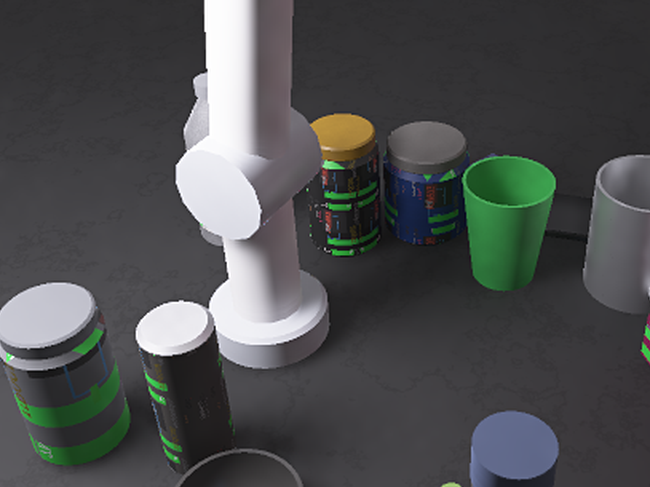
**Tell me how far into the scene the can located at (186, 384) sits, measured from the camera. Roughly is fine.**
roughly 63 cm

**Tell me how far into the scene the jar located at (425, 182) sits, measured from the camera. Roughly is fine.**
roughly 84 cm

**Tell me how far into the scene the mug located at (628, 230) sits, measured from the camera. Roughly is fine.**
roughly 75 cm

**Tell me how far into the scene point (325, 312) sits, measured from the camera. Roughly is fine.**
roughly 78 cm

**Tell me how far into the scene point (152, 192) sits, measured from the camera. Roughly is fine.**
roughly 100 cm

**Tell me how far into the scene point (564, 221) sits, measured from the camera. Roughly is fine.**
roughly 90 cm

